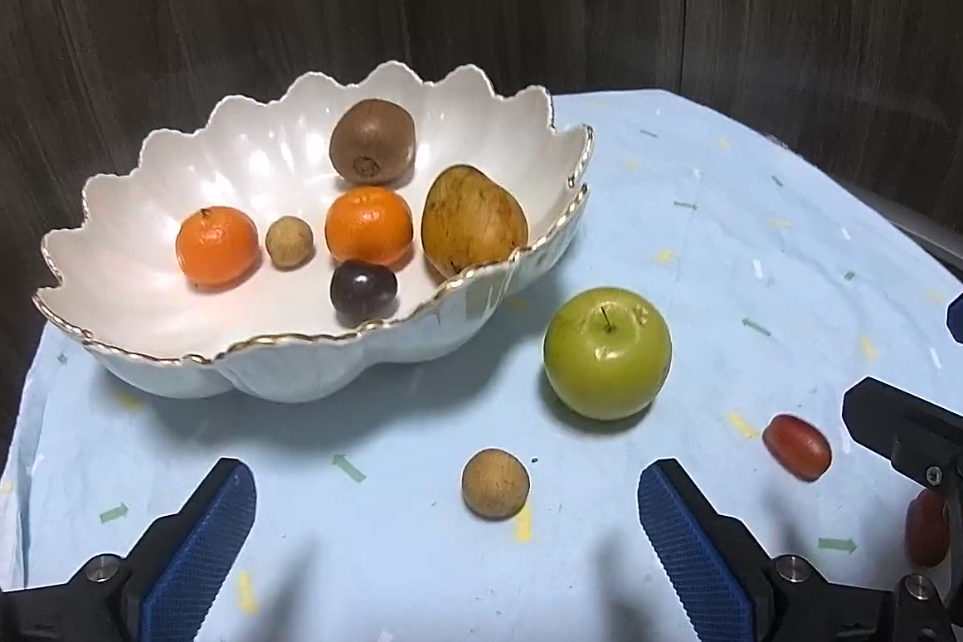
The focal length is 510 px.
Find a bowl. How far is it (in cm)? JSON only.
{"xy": [119, 289], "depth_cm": 23.1}
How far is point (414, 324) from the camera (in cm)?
15.4
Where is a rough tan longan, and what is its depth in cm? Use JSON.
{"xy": [494, 483], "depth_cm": 15.5}
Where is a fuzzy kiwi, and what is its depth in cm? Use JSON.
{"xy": [371, 141], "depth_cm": 29.3}
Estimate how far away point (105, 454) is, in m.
0.19
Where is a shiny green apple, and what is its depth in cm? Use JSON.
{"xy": [606, 352], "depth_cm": 16.4}
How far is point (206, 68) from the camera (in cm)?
43.8
